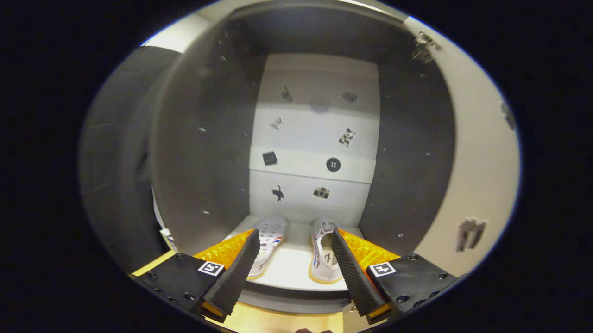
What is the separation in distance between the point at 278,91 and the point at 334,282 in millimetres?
522

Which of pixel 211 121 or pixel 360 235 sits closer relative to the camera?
pixel 211 121

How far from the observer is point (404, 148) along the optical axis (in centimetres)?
23.1

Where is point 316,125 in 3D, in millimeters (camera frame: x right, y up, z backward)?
(42, 141, -373)

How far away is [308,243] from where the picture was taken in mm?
324

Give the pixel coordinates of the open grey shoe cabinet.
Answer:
(407, 152)

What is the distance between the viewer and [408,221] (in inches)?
7.29

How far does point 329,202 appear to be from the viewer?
1.319 ft

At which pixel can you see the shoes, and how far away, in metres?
(271, 245), 0.253 metres

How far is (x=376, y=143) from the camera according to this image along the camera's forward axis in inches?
14.34

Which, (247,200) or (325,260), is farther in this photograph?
(247,200)

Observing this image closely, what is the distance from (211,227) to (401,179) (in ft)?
1.221

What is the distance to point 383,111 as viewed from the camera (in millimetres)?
321

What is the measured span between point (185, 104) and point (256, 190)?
1.072 feet

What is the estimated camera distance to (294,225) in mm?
410

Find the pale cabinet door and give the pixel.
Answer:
[482, 175]

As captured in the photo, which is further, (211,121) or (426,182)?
(211,121)

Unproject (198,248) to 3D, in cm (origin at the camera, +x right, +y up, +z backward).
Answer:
(-17.7, -15.2, -18.8)

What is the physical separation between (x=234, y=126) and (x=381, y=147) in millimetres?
349

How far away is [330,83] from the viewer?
34.9cm
